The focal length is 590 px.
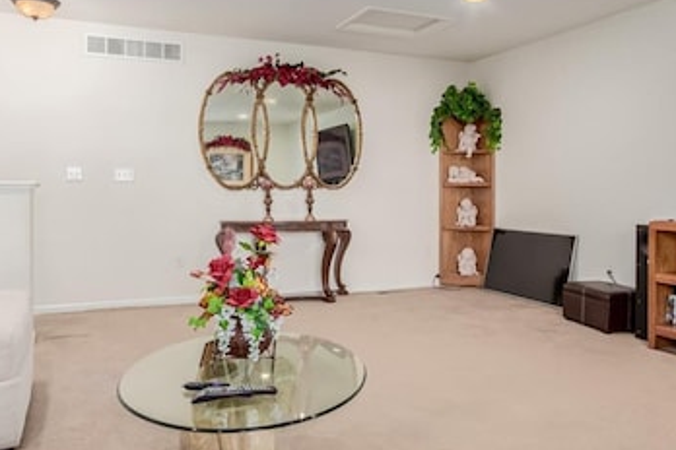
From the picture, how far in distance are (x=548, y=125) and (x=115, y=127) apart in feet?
12.6

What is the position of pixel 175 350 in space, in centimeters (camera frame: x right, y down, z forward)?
(-63, 48, 239)

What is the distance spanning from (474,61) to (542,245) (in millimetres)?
2165

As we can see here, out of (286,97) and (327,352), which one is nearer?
(327,352)

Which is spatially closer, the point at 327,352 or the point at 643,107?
the point at 327,352

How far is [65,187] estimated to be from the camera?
4.95 m

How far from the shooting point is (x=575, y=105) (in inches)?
196

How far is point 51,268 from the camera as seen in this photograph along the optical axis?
4.93m

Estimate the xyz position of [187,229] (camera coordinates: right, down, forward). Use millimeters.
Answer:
(-1331, 24, 5318)

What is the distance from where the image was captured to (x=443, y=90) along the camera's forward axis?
6175 millimetres

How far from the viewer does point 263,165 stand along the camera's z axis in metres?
5.52

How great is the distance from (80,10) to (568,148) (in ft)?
13.8

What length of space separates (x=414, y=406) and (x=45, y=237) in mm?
3521

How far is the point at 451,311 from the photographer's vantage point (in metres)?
4.92

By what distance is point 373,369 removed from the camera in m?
3.38

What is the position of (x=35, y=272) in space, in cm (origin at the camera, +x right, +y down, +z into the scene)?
(-243, 36, 489)

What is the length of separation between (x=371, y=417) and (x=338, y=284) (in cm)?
303

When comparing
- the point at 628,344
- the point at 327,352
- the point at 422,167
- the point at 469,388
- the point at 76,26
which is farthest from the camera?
the point at 422,167

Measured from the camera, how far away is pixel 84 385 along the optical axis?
10.4 feet

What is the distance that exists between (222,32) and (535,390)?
3907mm

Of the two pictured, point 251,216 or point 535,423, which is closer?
point 535,423

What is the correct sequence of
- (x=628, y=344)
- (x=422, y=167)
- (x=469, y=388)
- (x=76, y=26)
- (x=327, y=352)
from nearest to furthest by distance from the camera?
(x=327, y=352), (x=469, y=388), (x=628, y=344), (x=76, y=26), (x=422, y=167)

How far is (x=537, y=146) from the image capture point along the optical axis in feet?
17.8
